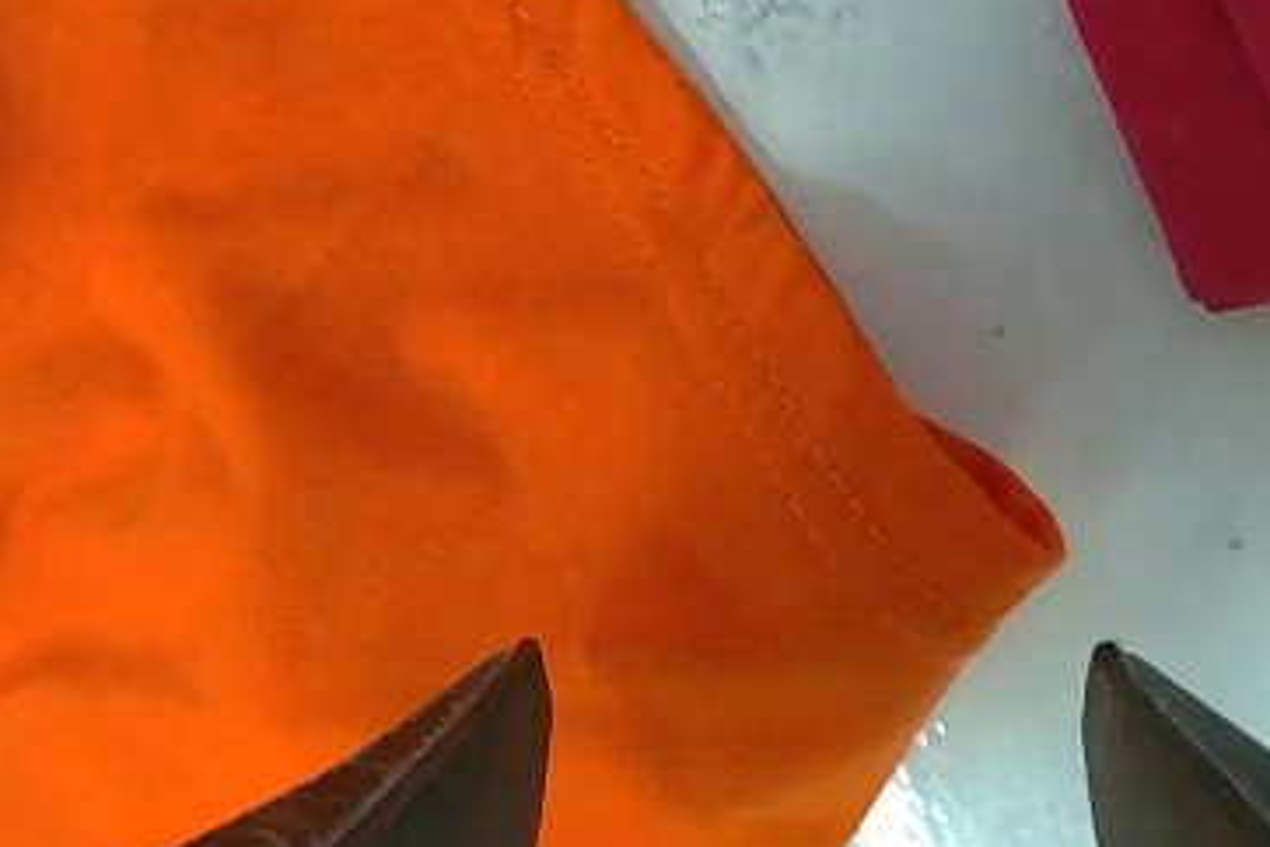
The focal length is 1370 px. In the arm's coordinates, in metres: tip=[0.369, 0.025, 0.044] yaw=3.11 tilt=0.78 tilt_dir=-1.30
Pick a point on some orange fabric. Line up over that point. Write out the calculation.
Orange fabric: pixel (257, 309)
Going straight down, the gripper lands at: (856, 647)
Gap right in the picture ≈ -0.081 m
Gap up in the picture ≈ 0.040 m
Picture right, in the arm's axes = (cos(yaw), sin(yaw)) = (cos(3.11), sin(3.11)) = (-1.000, 0.032)
Picture up, in the arm's axes = (-sin(yaw), cos(yaw)) = (-0.032, -1.000)
Move = gap right × picture right + gap up × picture up = -0.081 × (-1.000, 0.032) + 0.040 × (-0.032, -1.000) = (0.080, -0.043) m
Goal = tip + move = (0.369, 0.025) + (0.080, -0.043) = (0.449, -0.018) m
Distance to move = √(0.080² + (-0.043)²) = 0.091 m
Already lined up (within 0.02 m)? 0.091 ≥ 0.02, so no
